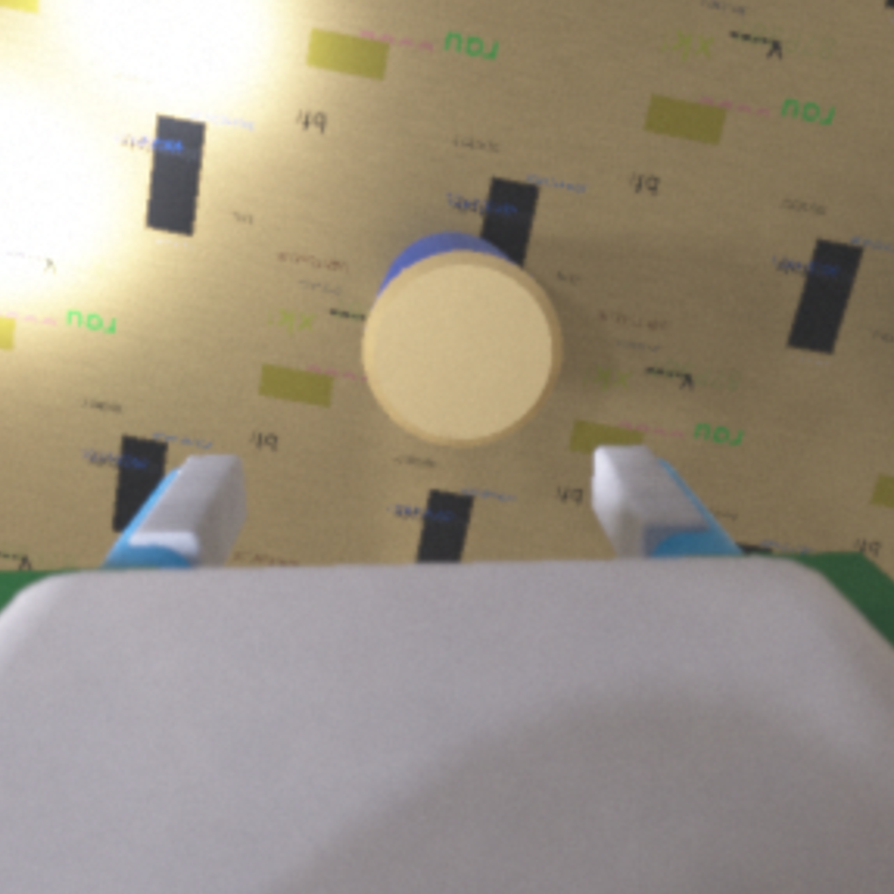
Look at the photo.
- hand lined up w/ the can located at (459,344) to within 3 cm? Return a boolean.
- true
- The spot at pixel (266,309) on the left side of the tool? Return a boolean.
- true
- How far forward of the tool tip is the can located at (459,344), along the tool axis, in centimeters?
- Looks like 12 cm.
- if the hand moves 40 cm straight ahead, does it still fall short of the spot at pixel (266,309)
Return a boolean.
- false
